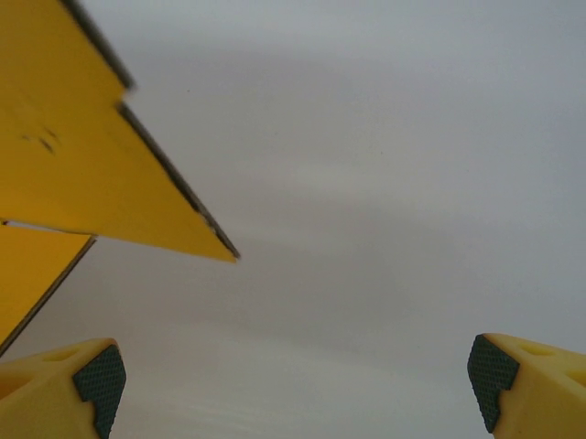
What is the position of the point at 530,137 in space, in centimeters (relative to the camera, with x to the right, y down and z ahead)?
(17.0, -5.9, 25.5)

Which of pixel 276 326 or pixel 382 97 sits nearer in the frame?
pixel 276 326

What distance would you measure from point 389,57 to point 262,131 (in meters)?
0.12

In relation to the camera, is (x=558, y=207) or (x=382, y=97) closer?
(x=558, y=207)

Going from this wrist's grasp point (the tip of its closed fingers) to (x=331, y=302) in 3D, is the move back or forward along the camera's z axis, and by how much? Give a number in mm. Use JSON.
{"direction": "forward", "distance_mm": 112}

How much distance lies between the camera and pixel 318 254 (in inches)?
8.58

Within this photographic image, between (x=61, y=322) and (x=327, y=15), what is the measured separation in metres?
0.30

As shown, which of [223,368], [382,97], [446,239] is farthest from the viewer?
[382,97]

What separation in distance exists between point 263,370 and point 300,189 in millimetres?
112

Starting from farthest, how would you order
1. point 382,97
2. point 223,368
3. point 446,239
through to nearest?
point 382,97 > point 446,239 > point 223,368

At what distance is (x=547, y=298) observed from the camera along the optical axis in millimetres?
207

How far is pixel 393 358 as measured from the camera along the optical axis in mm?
193

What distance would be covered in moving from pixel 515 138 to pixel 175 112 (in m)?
0.25

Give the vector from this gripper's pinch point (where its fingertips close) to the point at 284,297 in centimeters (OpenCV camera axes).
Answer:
(-0.7, 1.0, 11.3)

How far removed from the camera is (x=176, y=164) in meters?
0.24

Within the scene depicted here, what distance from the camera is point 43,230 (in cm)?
22.3

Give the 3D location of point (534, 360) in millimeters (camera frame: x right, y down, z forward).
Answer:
(50, 30, 74)

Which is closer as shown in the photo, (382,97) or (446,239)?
(446,239)

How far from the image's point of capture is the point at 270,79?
0.908ft

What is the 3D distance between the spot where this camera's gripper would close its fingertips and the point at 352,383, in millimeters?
112

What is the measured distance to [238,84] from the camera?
27.4 centimetres

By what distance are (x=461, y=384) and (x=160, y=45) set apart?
322mm

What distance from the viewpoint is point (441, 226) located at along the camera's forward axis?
22.6cm

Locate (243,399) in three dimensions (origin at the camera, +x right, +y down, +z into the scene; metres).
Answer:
(-0.027, 0.094, 0.185)

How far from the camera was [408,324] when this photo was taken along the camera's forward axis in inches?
7.91

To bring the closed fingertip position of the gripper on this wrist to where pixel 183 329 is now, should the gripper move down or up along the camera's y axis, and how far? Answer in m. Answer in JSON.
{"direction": "down", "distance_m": 0.026}

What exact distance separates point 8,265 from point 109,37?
0.20 m
